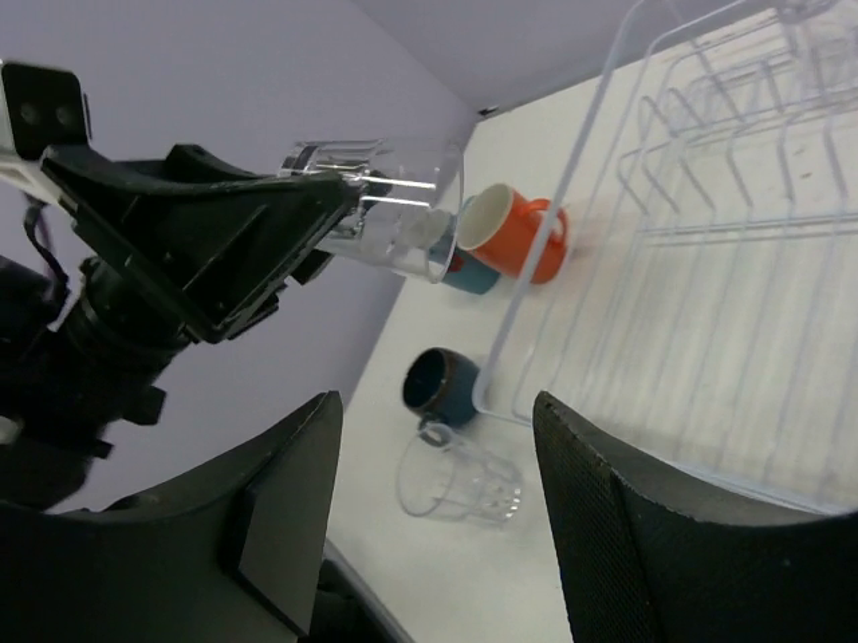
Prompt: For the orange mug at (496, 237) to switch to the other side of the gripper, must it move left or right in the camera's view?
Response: left

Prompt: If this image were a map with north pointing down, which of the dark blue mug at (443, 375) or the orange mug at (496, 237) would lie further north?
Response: the dark blue mug

